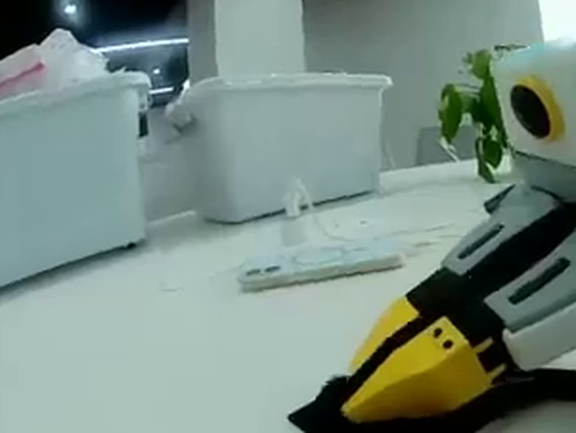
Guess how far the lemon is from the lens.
I can't tell, because I don't see any lemon.
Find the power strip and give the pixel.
(320, 261)
